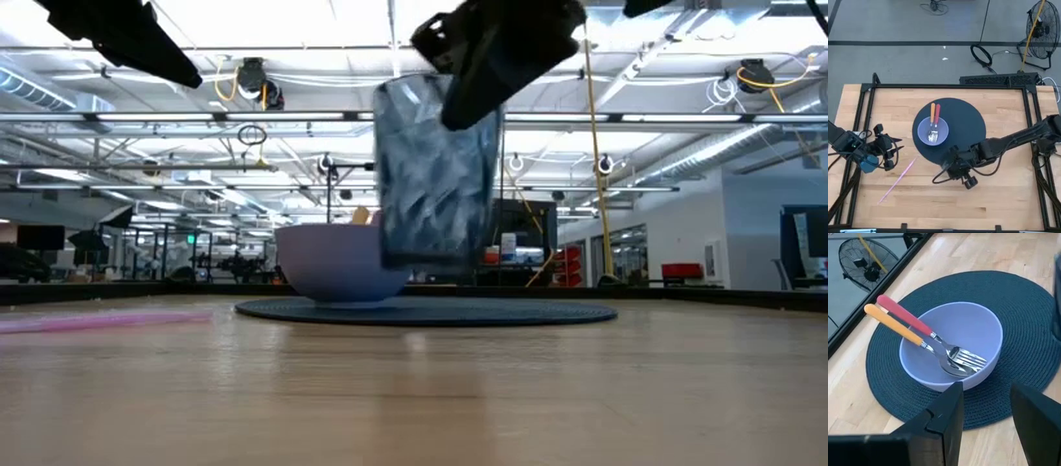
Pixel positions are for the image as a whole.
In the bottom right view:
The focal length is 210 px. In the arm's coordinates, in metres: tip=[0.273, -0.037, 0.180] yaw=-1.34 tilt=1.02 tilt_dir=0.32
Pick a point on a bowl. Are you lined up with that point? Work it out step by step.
Bowl: at (980, 336)
Where the gripper would land, going straight down: (995, 460)
Error right in the picture ~ -0.008 m
Error up in the picture ~ 0.169 m
Picture right, in the arm's axes = (cos(yaw), sin(yaw)) = (cos(-1.34), sin(-1.34)) = (0.229, -0.973)
Picture up, in the arm's axes = (-sin(yaw), cos(yaw)) = (0.973, 0.229)
Move = error right * picture right + error up * picture up = -0.008 * (0.229, -0.973) + 0.169 * (0.973, 0.229) = (0.163, 0.046) m
Goal = tip + move = (0.273, -0.037) + (0.163, 0.046) = (0.436, 0.009) m
Distance to move = sqrt(0.163**2 + 0.046**2) = 0.169 m
Lined up (within 0.02 m)? 0.169 >= 0.02, so no
